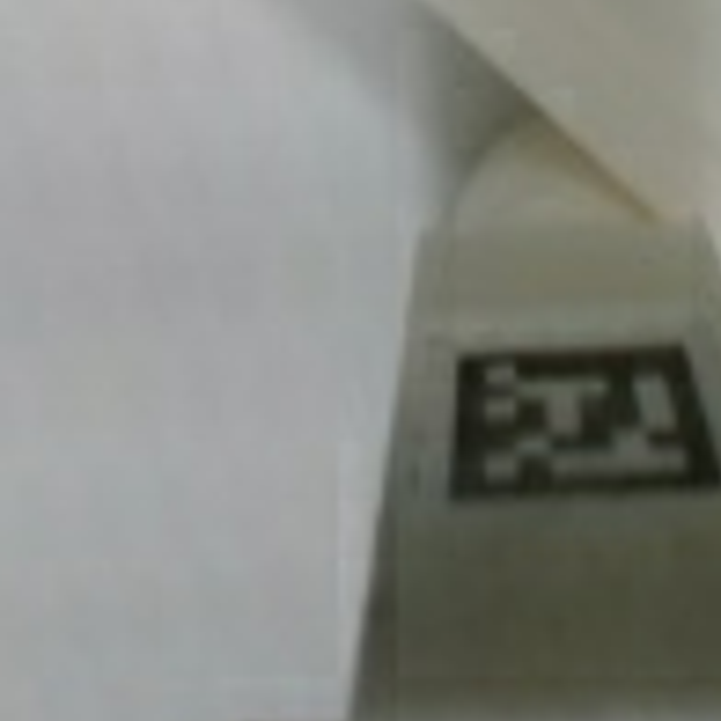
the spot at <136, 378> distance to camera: 16.9 centimetres
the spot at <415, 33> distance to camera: 15.2 centimetres
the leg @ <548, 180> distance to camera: 13.5 centimetres
